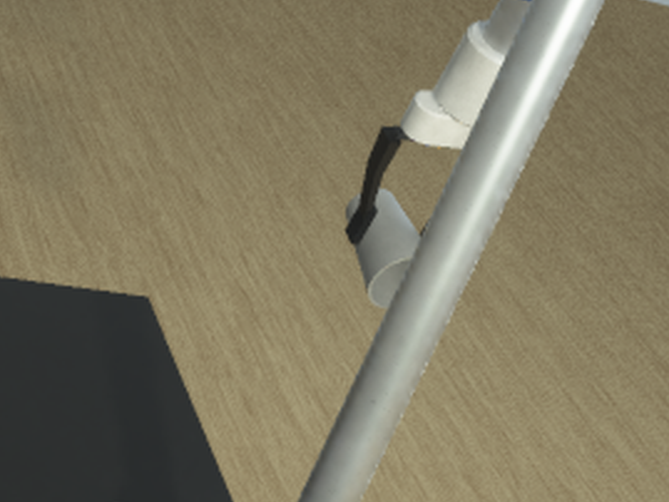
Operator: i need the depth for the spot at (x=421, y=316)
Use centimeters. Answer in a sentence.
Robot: In camera coordinates, the spot at (x=421, y=316) has a depth of 107.2 cm.
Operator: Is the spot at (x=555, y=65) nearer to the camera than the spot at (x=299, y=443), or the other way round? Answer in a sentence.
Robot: The spot at (x=299, y=443) and the spot at (x=555, y=65) differ in depth, and the closer of them is the spot at (x=555, y=65).
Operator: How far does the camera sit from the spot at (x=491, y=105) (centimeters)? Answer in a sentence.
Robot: The camera is separated from the spot at (x=491, y=105) by 103.5 cm.
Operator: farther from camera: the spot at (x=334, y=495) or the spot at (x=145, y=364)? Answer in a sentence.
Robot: Out of the spot at (x=334, y=495) and the spot at (x=145, y=364), the one further from the camera is the spot at (x=145, y=364).
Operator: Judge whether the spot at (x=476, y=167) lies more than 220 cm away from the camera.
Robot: no
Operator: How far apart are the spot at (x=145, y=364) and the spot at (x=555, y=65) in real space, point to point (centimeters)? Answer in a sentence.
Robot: A string stretched from the spot at (x=145, y=364) to the spot at (x=555, y=65) would measure 81.3 cm.
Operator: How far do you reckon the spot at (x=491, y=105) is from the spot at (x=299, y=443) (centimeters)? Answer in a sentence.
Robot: The estimated distance from the spot at (x=299, y=443) to the spot at (x=491, y=105) is 188.9 cm.
